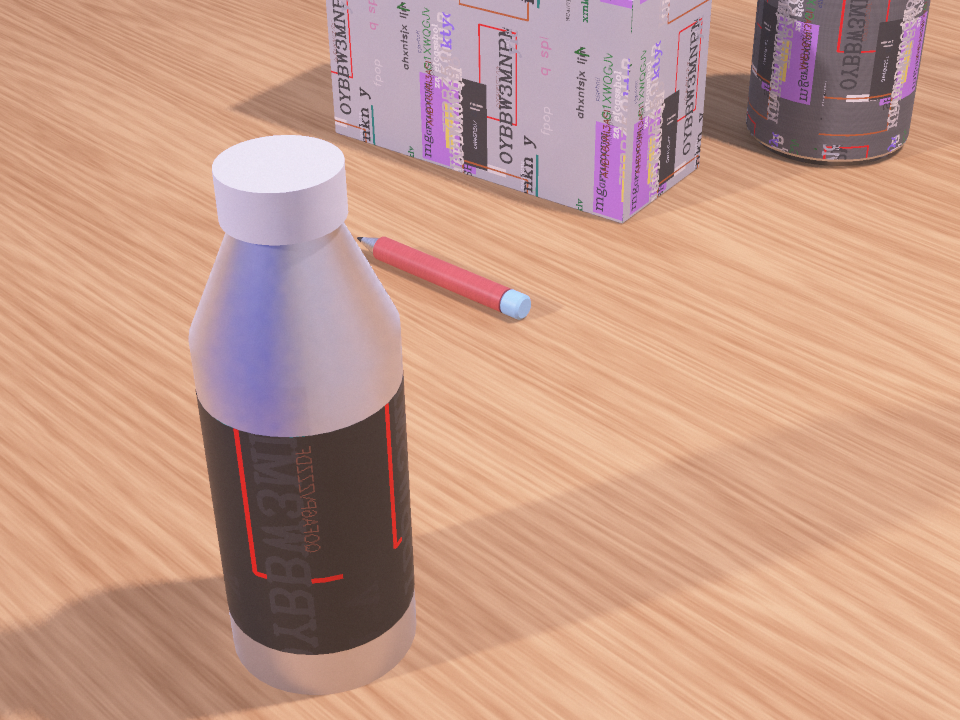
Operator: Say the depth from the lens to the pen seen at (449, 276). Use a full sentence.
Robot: The pen seen at (449, 276) sits 21.8 inches from the camera.
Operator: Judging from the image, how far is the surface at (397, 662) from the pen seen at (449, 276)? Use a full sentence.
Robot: The pen seen at (449, 276) lies at a distance from the surface at (397, 662) of about 7.7 inches.
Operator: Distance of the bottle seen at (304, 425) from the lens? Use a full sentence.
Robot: Measured from the camera, the bottle seen at (304, 425) is 13.3 inches away.
